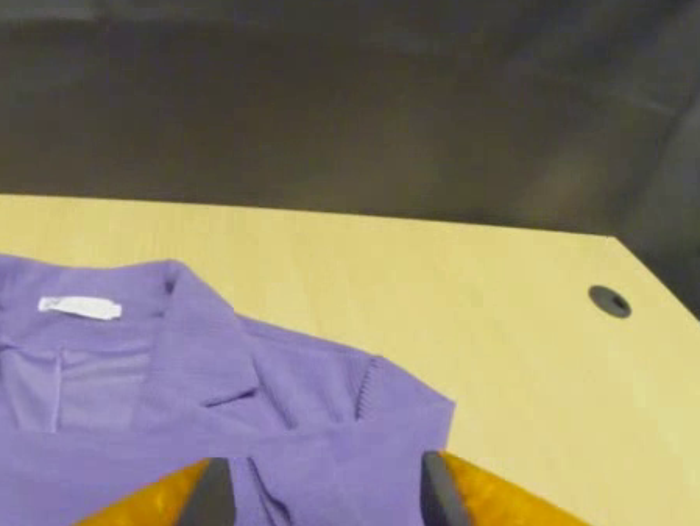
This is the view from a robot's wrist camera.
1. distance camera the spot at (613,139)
About 19.6 in.
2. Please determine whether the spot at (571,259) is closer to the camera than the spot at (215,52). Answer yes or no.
No
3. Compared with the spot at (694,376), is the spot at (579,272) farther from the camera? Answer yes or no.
Yes
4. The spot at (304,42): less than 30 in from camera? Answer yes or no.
Yes
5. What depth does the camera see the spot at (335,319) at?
I'd estimate 14.2 in.
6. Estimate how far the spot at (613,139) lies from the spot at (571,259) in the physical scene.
Roughly 6.5 in in a straight line.
